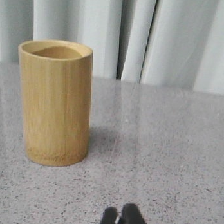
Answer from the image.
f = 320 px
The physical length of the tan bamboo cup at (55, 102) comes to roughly 15.0 cm.
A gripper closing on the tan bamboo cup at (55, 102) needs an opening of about 7.7 cm.
